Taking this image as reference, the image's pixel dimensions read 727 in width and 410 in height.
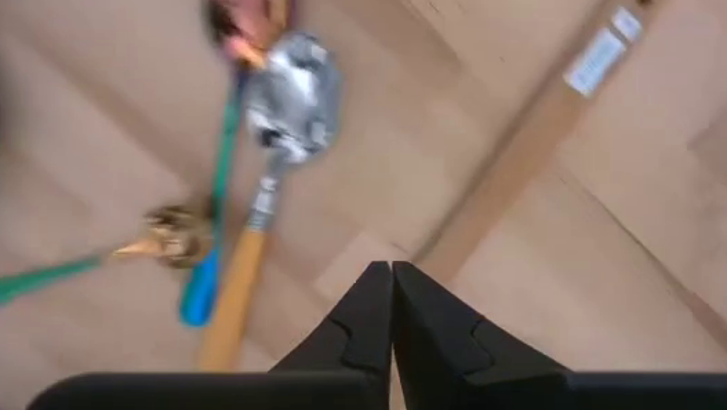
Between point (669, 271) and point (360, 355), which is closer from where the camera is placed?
point (360, 355)

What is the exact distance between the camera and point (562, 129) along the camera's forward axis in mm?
217

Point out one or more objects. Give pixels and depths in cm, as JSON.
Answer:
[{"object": "spoons", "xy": [276, 109], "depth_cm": 20.3}]

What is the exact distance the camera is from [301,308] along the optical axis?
0.799 ft

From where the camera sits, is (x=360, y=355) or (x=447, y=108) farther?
(x=447, y=108)

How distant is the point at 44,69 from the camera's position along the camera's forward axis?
0.218 metres

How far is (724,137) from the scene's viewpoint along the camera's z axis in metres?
0.217

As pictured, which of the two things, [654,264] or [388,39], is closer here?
[388,39]

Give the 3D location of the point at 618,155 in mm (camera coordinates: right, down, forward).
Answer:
(124, -24, 220)

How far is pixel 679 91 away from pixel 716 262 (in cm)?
9.0

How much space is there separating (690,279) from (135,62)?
302mm

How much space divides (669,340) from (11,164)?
0.362 metres

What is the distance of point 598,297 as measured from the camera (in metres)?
0.237

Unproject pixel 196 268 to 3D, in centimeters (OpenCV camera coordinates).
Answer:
(-8.9, 3.4, 23.5)

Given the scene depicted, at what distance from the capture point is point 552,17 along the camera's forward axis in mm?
207

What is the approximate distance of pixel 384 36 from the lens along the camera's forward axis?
0.211 metres

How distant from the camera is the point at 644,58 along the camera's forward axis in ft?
0.687

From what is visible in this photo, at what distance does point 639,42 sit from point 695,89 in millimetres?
36
